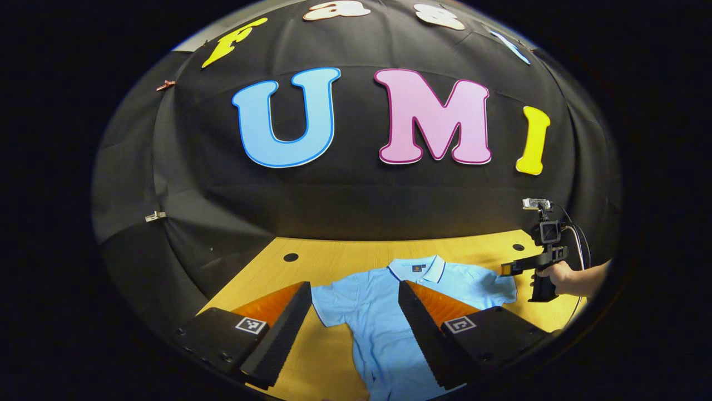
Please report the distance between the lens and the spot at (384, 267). Around 485 millimeters
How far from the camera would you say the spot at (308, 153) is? Around 432 millimeters
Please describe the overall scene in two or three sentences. A short-sleeved collared shirt lies on a wooden table in front of a black fabric backdrop decorated with large colourful letters. Two gripper jaws extend into the view from the bottom, and a hand at the right holds another black gripper device near one sleeve.
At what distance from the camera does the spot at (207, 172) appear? Around 453 millimeters
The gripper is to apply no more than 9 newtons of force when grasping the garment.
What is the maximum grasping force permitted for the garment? 9 newtons
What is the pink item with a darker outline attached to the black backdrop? A letter M
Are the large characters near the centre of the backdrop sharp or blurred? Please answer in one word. Sharp
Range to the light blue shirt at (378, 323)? Around 286 millimeters
